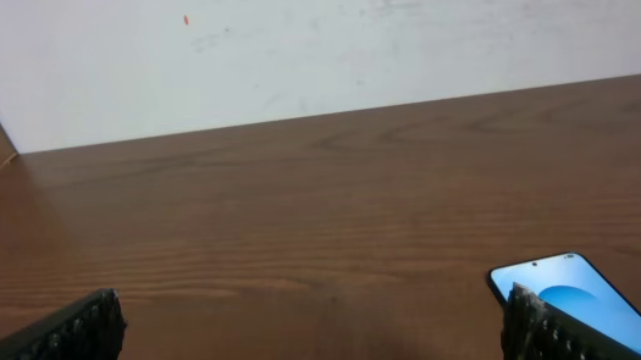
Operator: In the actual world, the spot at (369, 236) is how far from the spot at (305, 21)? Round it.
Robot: About 33 centimetres apart.
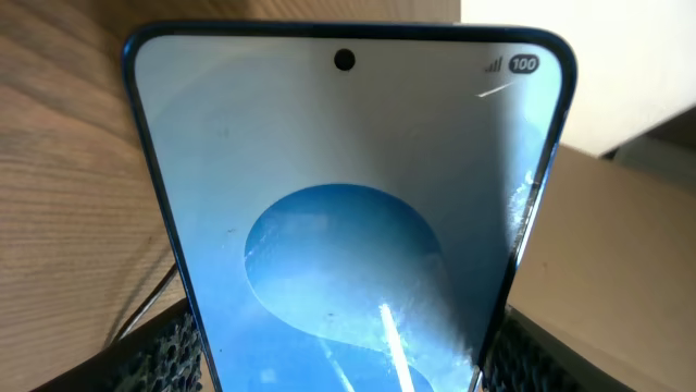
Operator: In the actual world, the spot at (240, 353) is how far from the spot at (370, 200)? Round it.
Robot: About 5 centimetres apart.
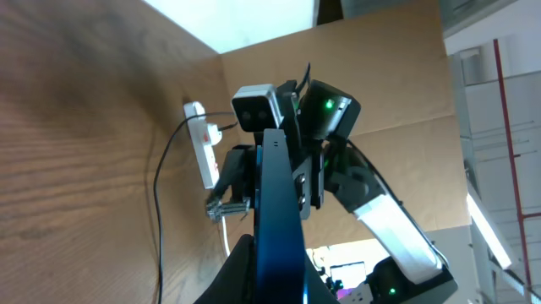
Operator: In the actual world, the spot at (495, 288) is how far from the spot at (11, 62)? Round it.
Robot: About 411 centimetres apart.
